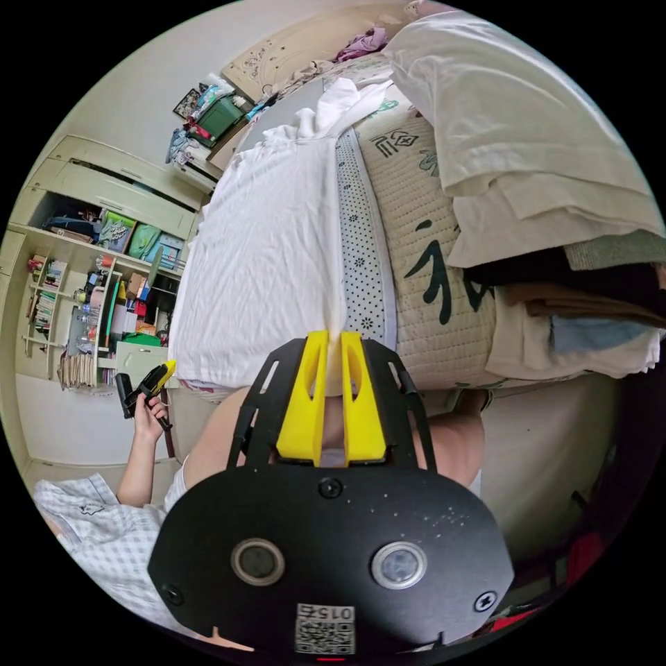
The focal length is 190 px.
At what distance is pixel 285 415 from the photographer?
7.0 cm

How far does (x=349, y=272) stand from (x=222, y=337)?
0.211m

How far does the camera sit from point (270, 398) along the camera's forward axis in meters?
0.076

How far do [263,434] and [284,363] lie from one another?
3.8 centimetres

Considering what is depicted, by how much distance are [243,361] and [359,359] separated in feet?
0.637

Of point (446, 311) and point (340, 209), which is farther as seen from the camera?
point (340, 209)

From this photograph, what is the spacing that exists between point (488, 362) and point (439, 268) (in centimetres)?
9.2

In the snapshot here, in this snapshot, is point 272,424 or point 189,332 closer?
point 272,424

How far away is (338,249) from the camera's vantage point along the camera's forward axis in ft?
0.590

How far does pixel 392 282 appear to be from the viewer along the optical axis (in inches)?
6.55

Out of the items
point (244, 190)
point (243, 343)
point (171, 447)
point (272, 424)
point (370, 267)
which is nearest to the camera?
point (272, 424)

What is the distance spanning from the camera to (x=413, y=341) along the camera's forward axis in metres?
0.161

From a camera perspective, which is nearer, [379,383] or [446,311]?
[379,383]

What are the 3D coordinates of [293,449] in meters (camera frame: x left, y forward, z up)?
(0.013, 0.059, -0.039)

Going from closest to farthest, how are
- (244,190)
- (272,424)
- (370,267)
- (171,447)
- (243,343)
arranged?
(272,424), (370,267), (243,343), (244,190), (171,447)

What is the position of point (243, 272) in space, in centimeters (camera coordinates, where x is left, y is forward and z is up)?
(13.1, 26.8, 9.6)

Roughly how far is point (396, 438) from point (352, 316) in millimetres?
127

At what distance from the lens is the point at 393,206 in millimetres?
175

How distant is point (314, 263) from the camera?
0.200 m

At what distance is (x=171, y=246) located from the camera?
1666mm

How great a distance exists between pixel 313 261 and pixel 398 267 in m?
0.090

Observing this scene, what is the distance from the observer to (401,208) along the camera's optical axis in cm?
17.0

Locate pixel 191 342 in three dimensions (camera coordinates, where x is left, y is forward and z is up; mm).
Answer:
(280, 332, -12)
